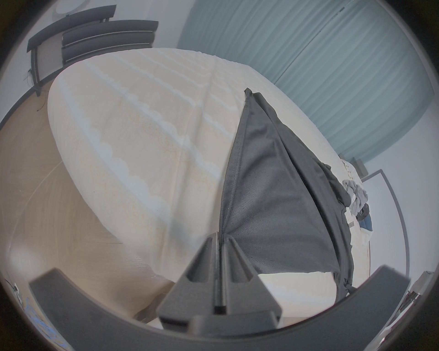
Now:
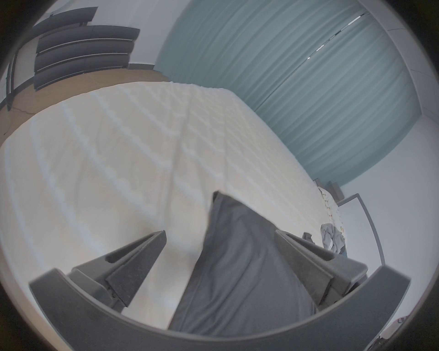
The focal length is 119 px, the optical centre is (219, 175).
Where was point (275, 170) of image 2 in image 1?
[291, 116]
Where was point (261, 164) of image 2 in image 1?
[277, 105]
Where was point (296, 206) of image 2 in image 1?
[313, 145]
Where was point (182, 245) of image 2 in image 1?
[219, 100]
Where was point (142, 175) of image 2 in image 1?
[194, 75]
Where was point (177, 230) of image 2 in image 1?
[216, 95]
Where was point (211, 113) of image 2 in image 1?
[233, 70]
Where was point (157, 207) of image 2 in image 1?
[204, 85]
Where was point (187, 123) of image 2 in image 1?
[217, 68]
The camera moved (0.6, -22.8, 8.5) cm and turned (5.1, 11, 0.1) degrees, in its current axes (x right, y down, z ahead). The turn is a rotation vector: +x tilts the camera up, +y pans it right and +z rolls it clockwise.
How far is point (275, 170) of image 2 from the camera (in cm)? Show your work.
Match in image 1: (291, 116)
Lens distortion: too large to triangulate
Estimated depth ≈ 49.8 cm
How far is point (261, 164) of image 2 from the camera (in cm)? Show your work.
Match in image 1: (277, 105)
Lens distortion: too large to triangulate
Estimated depth ≈ 43.2 cm
